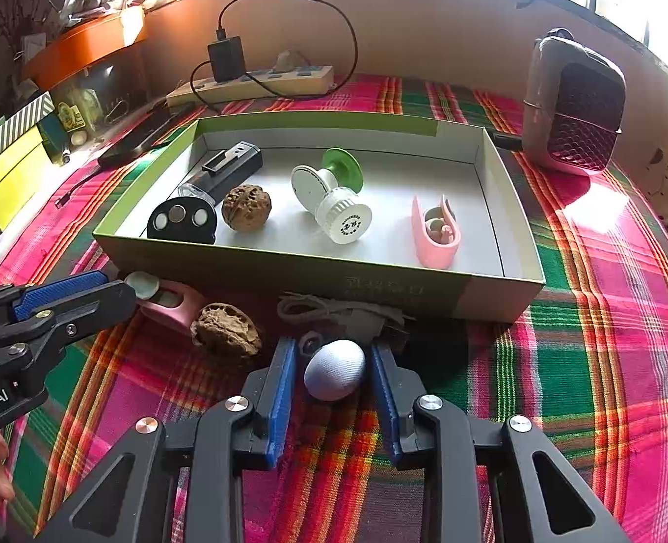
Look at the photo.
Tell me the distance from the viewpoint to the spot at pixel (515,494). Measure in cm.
4.4 cm or so.
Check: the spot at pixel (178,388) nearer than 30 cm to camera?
Yes.
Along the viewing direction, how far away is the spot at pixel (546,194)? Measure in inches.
Maybe 8.0 in.
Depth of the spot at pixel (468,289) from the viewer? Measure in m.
0.116 m, roughly.
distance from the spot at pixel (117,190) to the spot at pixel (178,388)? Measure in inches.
8.7 in or so.
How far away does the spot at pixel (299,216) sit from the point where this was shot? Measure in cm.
The depth is 18.4 cm.
